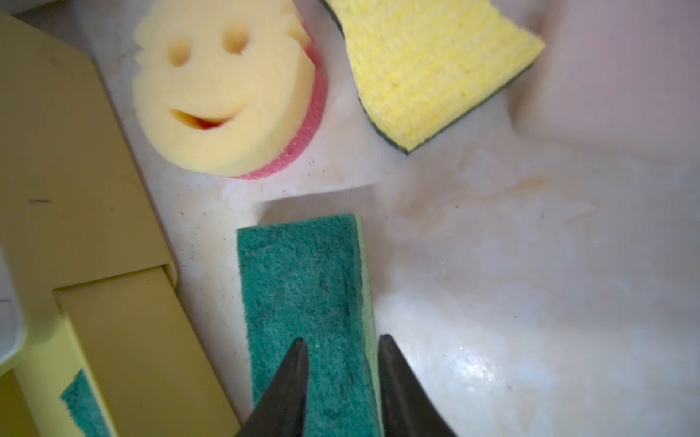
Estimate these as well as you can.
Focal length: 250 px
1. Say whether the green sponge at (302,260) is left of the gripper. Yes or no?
Yes
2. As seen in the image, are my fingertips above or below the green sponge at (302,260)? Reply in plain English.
In the image, the fingertips are below the green sponge at (302,260).
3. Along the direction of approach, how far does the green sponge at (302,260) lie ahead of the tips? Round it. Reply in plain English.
Measured along the approach axis, the fingertips are short of the green sponge at (302,260) by 4 centimetres.
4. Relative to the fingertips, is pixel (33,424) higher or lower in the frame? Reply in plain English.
Pixel (33,424) is lower in the frame.
